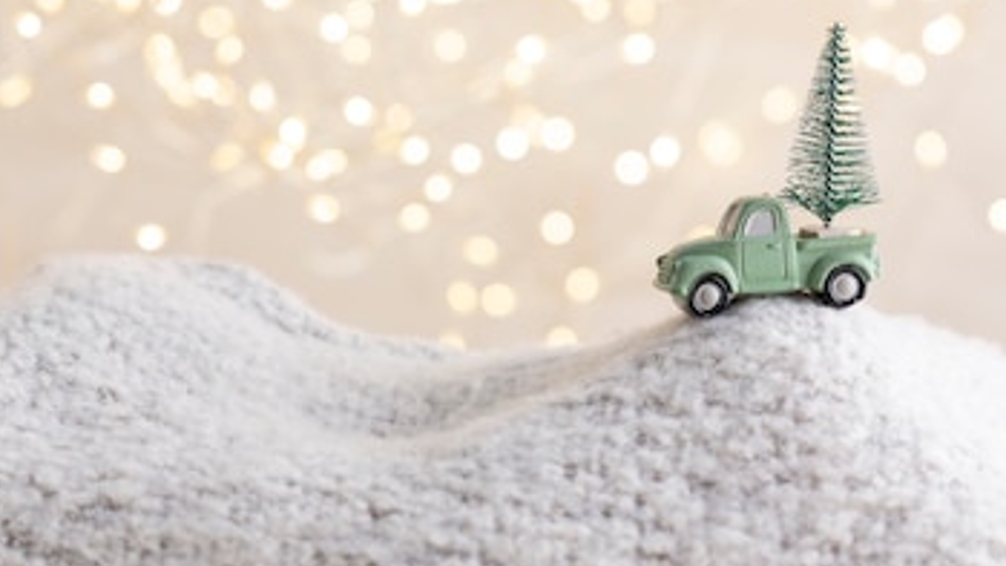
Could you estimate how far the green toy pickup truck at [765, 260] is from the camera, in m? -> 0.692
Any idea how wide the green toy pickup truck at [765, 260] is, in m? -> 0.023
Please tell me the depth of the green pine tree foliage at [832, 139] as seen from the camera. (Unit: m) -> 0.729
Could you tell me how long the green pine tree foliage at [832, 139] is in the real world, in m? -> 0.050
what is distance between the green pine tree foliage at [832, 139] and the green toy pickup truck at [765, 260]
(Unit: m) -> 0.052
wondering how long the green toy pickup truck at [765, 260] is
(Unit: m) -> 0.051
